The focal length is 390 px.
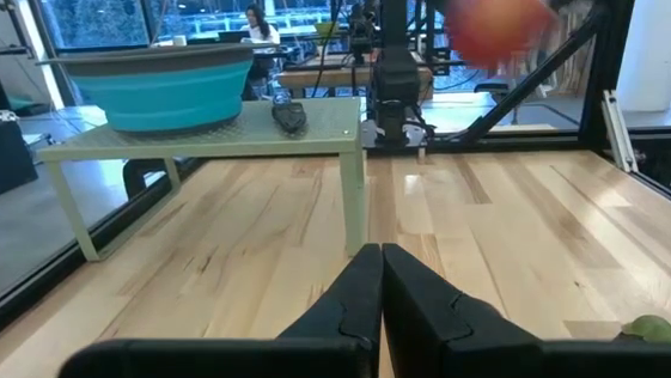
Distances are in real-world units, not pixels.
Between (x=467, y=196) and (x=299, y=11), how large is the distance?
3.798 meters

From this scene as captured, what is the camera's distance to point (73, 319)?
35.9 centimetres

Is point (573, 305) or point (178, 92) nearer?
point (573, 305)

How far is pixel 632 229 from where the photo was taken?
0.430 metres

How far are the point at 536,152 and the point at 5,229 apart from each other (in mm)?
2984

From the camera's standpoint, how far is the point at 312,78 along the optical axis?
1918 millimetres

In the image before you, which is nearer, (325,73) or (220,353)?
(220,353)

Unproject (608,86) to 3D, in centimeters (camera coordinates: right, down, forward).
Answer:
(46.3, -17.4, 63.6)

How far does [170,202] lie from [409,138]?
0.428 meters

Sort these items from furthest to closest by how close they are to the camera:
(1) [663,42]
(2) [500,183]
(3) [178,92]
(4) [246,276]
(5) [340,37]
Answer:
(1) [663,42] → (5) [340,37] → (2) [500,183] → (4) [246,276] → (3) [178,92]

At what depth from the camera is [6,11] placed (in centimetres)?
363.0

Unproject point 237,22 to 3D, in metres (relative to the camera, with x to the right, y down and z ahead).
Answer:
(-0.997, -1.699, 3.989)

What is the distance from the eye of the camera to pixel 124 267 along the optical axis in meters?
0.434

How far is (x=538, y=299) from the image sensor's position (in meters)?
0.337

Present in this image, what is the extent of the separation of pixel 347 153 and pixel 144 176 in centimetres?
44.1

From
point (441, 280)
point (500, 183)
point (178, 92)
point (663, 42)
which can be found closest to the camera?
point (441, 280)

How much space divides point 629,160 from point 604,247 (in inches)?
11.12

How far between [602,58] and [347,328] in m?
0.752

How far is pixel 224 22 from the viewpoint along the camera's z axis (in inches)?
157.73

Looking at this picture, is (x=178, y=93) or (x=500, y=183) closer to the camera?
(x=178, y=93)

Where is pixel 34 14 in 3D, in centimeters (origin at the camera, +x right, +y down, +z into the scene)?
(-320.6, -185.2, 423.4)

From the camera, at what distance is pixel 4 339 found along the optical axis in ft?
1.123

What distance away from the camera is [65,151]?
0.388 m
